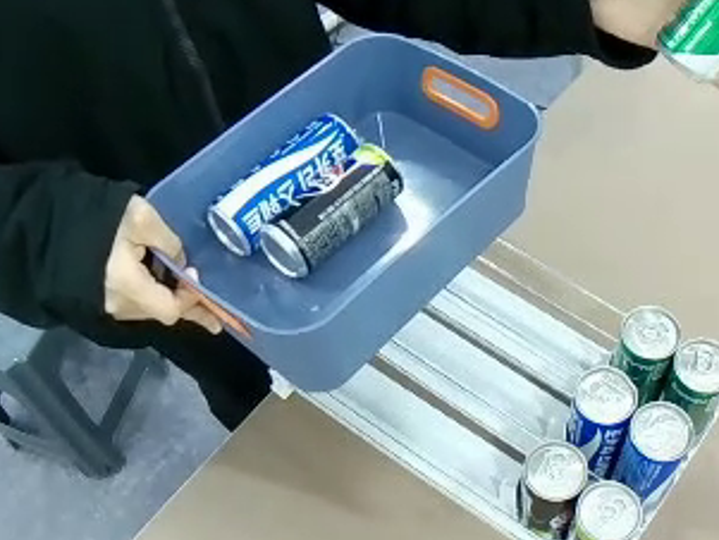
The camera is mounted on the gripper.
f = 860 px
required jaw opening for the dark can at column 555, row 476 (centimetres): 5
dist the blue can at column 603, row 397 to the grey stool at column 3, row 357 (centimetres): 121
